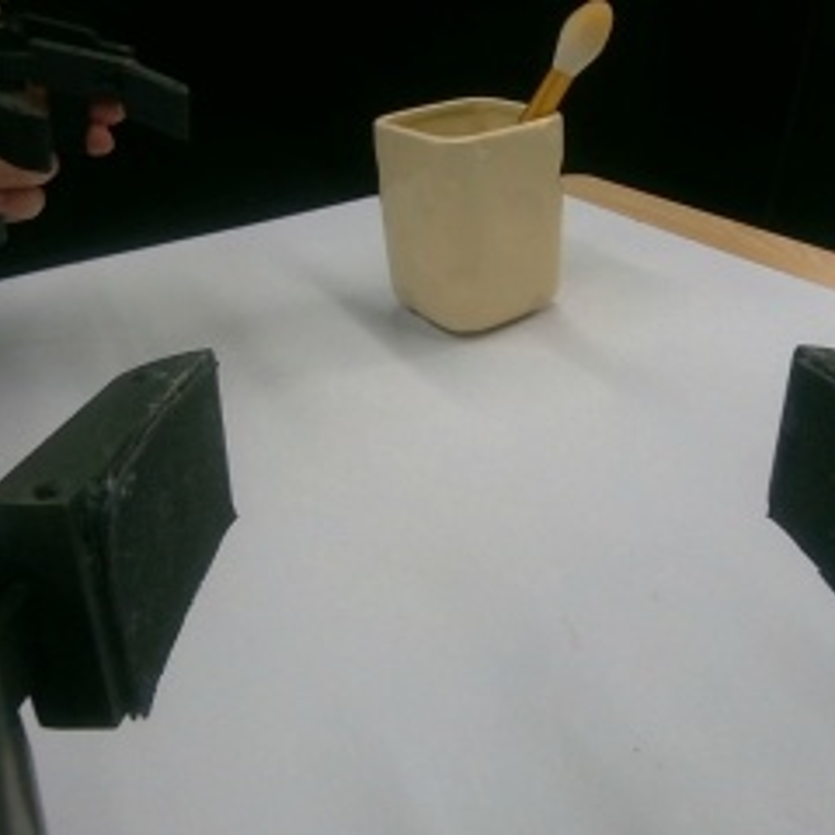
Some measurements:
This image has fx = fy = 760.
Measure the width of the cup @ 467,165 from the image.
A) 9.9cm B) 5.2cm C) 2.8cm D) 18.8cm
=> A) 9.9cm
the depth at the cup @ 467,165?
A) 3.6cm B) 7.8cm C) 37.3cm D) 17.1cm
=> C) 37.3cm
